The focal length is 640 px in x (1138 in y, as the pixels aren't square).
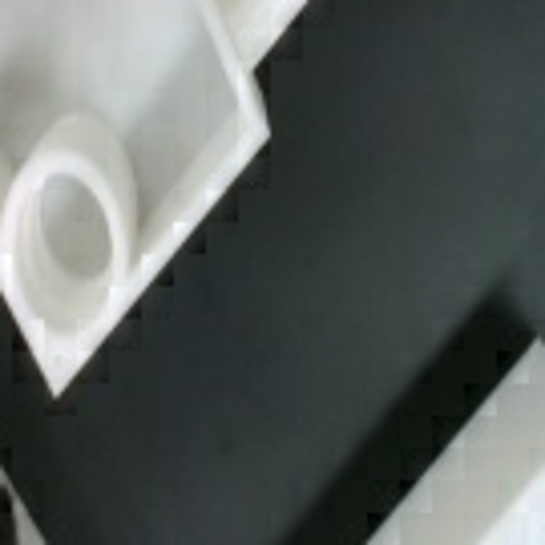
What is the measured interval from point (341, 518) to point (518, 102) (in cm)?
9.4

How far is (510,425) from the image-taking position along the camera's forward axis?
0.20m

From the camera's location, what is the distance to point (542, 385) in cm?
20.0

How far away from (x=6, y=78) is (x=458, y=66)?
0.13m

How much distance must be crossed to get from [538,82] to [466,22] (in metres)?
0.03

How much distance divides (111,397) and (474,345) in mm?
117

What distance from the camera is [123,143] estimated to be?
7.34 inches

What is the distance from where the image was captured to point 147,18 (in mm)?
180

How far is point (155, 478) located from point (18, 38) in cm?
8.9

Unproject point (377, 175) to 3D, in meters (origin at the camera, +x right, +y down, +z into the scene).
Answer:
(0.032, -0.017, 0.196)

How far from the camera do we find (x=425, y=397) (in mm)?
212

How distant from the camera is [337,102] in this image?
191 mm

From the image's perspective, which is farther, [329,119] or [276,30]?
[329,119]

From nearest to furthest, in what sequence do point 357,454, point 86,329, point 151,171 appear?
1. point 86,329
2. point 151,171
3. point 357,454

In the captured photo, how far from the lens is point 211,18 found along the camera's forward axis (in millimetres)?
155

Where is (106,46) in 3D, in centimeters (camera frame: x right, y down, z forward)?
(-4.8, -3.7, 18.1)

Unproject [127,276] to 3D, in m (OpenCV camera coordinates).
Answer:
(-0.038, 0.001, 0.166)

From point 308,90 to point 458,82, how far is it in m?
0.04

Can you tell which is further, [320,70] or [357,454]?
[357,454]

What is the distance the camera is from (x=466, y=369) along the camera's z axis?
0.21m

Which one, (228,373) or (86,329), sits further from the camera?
(228,373)

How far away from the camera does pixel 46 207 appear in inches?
7.36

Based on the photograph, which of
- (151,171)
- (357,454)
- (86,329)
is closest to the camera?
(86,329)
